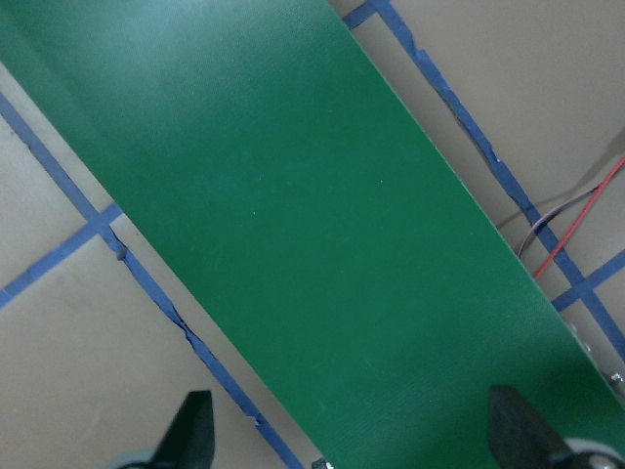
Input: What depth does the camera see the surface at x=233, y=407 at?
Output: Looks like 32.8 cm.
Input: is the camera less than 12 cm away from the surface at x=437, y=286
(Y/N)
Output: N
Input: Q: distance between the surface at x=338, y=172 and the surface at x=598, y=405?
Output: 19.1 cm or so.
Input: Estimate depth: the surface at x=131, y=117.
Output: About 23.3 cm.
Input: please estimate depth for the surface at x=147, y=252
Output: About 31.4 cm.
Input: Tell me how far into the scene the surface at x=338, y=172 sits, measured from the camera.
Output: Depth: 23.4 cm.
